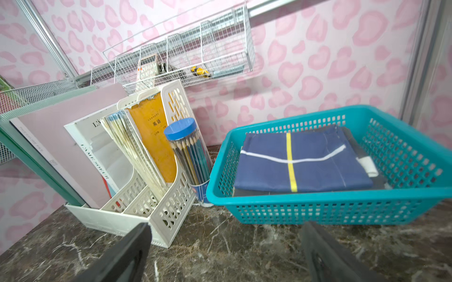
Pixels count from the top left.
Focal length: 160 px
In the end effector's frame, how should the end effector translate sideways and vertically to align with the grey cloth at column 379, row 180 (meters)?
Right by 0.229 m, down by 0.065 m.
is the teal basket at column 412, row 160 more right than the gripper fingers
Yes.
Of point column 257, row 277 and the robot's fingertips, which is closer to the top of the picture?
The robot's fingertips.
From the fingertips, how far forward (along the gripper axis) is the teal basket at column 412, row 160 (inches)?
6.3 in.
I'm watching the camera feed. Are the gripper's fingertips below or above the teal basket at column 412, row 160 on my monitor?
Below.
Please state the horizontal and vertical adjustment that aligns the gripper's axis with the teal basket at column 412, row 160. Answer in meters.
Right by 0.306 m, down by 0.053 m.
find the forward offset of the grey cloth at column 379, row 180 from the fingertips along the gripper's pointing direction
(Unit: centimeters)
12.5 cm.
